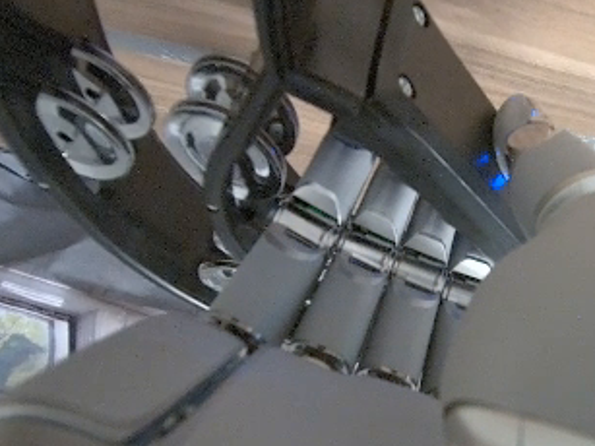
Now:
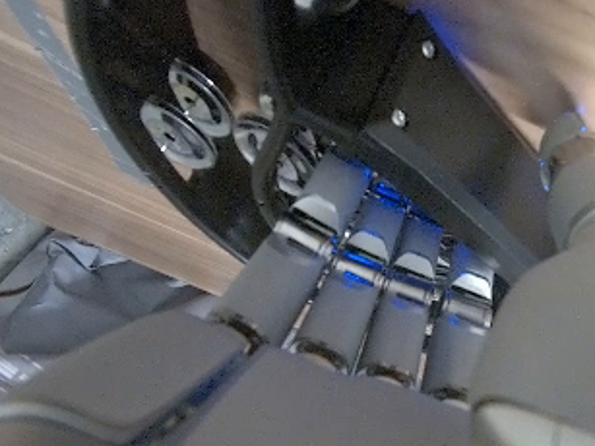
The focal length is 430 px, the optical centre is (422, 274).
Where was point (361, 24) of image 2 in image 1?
moved
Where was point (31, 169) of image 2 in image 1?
out of view
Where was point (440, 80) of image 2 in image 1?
moved
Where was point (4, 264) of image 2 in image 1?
out of view
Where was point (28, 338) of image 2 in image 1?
out of view
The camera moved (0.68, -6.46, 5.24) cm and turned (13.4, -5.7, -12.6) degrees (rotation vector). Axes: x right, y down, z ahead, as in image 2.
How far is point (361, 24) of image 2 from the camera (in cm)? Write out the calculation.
Match in image 1: it moved, so can't triangulate
Estimated depth ≈ 11.0 cm
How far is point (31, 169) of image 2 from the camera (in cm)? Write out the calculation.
Match in image 1: out of view, so can't triangulate
Estimated depth ≈ 34.6 cm
